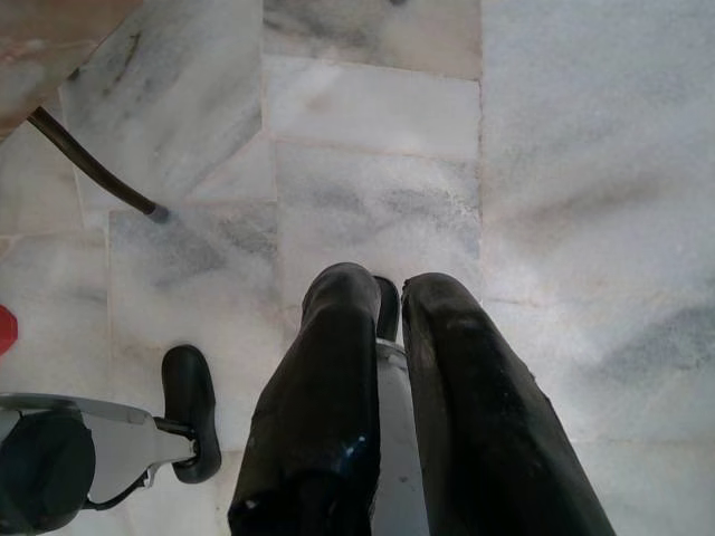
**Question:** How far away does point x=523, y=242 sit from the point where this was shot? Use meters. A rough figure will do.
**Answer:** Around 0.62 m.

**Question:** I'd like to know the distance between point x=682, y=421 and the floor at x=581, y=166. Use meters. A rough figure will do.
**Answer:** About 0.36 m, straight-line.

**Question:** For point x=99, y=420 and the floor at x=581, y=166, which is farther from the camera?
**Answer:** It would be the floor at x=581, y=166.

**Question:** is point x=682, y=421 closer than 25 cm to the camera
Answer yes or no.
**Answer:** no

